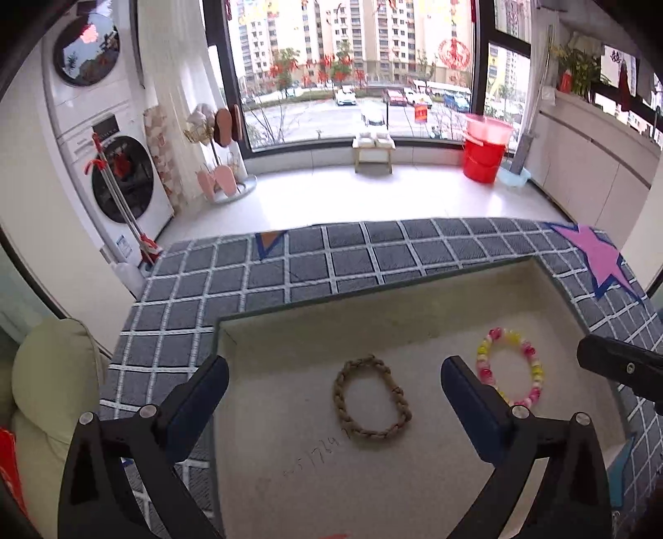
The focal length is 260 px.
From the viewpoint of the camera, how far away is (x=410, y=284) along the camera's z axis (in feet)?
0.609

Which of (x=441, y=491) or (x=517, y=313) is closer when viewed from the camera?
(x=441, y=491)

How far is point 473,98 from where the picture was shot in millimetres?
1301

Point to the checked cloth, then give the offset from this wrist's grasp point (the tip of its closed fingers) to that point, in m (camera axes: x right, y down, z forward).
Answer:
(290, 265), offset (-0.043, -0.052, 0.121)

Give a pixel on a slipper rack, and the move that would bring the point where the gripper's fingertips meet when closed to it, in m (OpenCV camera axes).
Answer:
[224, 178], offset (-0.680, -0.683, 1.260)

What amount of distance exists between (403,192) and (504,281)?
1.356 metres

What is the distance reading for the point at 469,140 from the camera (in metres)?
1.342

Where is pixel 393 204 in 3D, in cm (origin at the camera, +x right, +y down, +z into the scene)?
(32.2, -42.9, 132.3)

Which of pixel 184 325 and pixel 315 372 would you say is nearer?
pixel 315 372

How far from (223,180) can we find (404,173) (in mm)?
1189

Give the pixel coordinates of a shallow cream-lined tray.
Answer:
[290, 332]

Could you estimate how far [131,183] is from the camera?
3.252 ft

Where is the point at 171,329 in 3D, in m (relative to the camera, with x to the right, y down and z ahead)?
(-0.155, 0.044, 0.206)

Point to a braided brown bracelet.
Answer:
(372, 398)

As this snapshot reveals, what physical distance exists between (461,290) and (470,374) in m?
0.120

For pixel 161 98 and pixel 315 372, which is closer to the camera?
pixel 315 372

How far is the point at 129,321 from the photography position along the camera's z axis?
21.2 centimetres

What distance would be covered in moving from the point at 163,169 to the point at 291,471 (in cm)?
174.6

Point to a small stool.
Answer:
(373, 149)

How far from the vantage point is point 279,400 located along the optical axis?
0.527ft

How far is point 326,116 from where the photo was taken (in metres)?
1.526

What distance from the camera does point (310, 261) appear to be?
0.831ft
